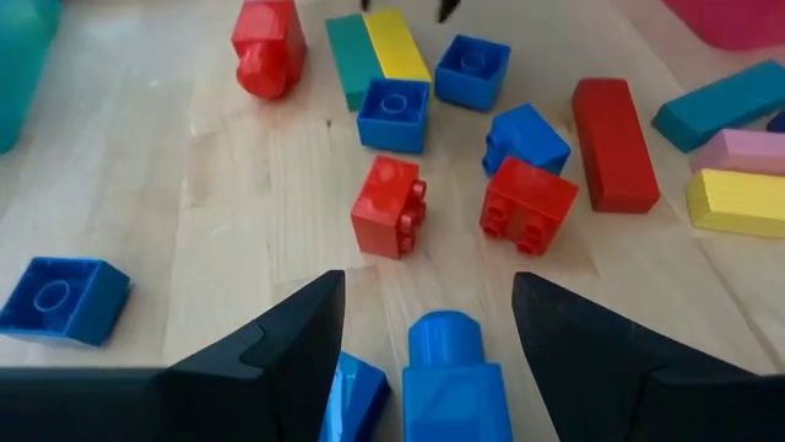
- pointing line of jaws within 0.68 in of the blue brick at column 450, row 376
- nope
